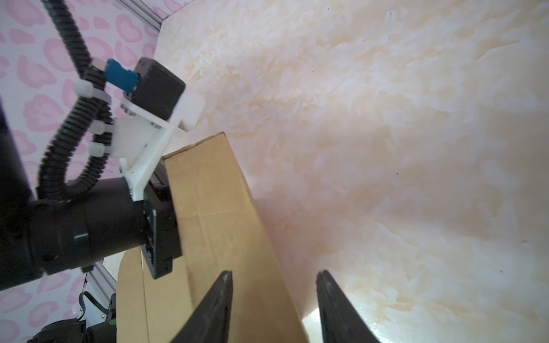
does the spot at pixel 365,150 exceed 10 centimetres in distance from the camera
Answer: Yes.
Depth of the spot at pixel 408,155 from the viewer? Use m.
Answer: 0.190 metres.
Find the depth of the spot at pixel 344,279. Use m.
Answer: 0.202 metres.
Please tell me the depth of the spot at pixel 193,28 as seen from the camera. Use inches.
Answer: 19.1 inches.
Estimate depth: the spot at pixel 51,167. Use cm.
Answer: 11.0 centimetres.
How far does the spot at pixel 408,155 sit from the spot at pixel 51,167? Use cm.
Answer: 27.3 centimetres.
